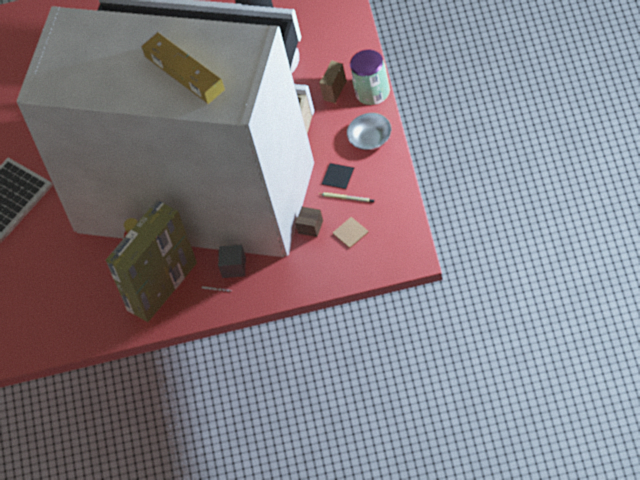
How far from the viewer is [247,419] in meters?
5.049

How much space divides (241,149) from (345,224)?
412 millimetres

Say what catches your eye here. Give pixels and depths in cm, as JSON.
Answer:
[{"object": "block", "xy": [309, 221], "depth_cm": 438.0}]

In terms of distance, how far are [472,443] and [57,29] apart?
1447 mm

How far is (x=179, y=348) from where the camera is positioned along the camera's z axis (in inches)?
204.19

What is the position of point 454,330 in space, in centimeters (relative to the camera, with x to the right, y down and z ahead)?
(32.6, 21.9, 510.0)

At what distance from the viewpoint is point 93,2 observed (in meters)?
4.856

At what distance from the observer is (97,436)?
5084 millimetres

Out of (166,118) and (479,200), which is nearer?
(166,118)

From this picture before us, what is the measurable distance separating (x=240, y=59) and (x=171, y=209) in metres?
0.361

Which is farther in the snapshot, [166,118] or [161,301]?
[161,301]

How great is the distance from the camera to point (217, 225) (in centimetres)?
434.5

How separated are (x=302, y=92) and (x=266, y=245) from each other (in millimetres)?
358

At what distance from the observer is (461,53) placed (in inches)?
218.87

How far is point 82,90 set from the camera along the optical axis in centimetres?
411.5

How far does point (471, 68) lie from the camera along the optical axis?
5.527 meters

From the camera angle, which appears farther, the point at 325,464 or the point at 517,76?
the point at 517,76

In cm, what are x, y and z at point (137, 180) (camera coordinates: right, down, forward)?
(-37.0, -12.1, 426.6)
